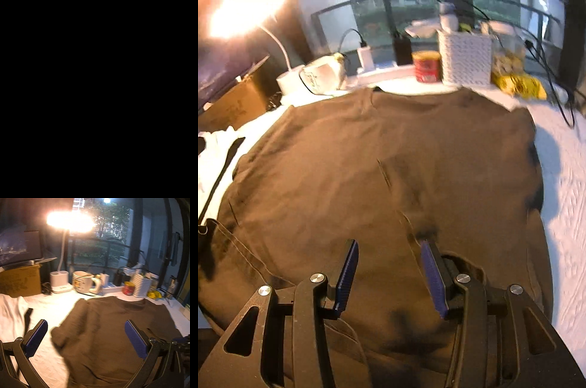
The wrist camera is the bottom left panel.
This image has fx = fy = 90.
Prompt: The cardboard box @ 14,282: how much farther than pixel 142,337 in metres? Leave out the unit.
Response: 0.166

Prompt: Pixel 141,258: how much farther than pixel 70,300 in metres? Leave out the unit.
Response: 0.210

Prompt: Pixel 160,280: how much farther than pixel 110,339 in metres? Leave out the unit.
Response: 0.416

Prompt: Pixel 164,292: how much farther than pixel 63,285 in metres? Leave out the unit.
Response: 0.096

